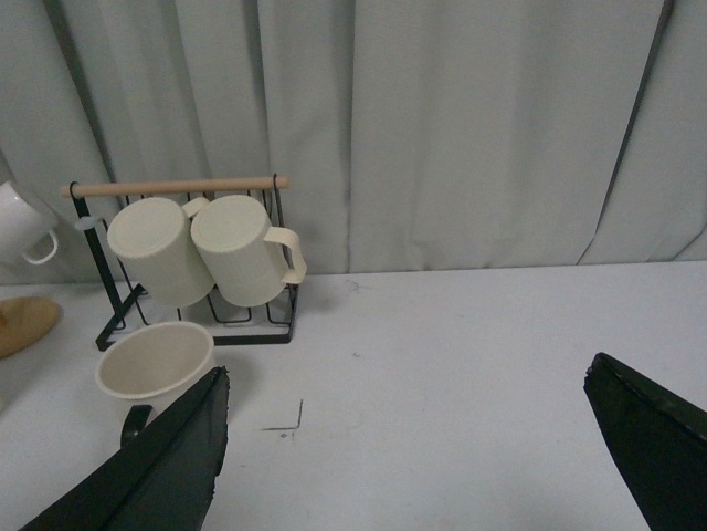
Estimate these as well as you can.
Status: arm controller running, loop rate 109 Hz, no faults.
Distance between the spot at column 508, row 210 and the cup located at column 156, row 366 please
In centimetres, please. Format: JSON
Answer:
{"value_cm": 44.9}
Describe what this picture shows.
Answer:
Several pale mugs, two of them on a black wire rack with a wooden bar, are on a white surface in front of a light grey curtain, with dark gripper fingers at the lower edges.
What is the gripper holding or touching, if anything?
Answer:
It isn't holding anything; its left finger is close to a mug.
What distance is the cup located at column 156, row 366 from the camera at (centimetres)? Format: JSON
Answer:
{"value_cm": 41.4}
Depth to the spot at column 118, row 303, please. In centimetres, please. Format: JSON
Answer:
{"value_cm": 53.7}
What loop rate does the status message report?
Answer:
The reported loop rate is 109 Hz.
